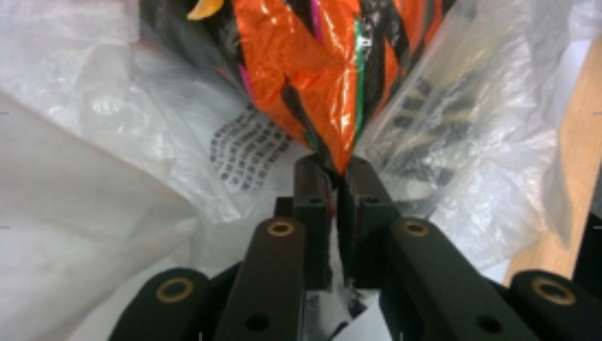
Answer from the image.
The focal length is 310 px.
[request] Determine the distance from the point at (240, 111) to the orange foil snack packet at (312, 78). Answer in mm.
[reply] Approx. 68 millimeters
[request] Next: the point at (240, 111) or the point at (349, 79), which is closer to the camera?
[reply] The point at (349, 79)
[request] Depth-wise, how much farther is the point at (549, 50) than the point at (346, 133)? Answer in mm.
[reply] Approx. 90 millimeters
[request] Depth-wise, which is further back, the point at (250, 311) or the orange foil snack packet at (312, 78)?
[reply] The orange foil snack packet at (312, 78)
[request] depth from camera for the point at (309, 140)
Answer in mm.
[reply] Approx. 97 millimeters
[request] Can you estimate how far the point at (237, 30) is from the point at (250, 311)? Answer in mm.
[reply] Approx. 76 millimeters
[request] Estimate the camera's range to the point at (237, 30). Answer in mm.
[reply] Approx. 89 millimeters
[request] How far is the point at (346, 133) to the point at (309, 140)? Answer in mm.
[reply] Approx. 13 millimeters
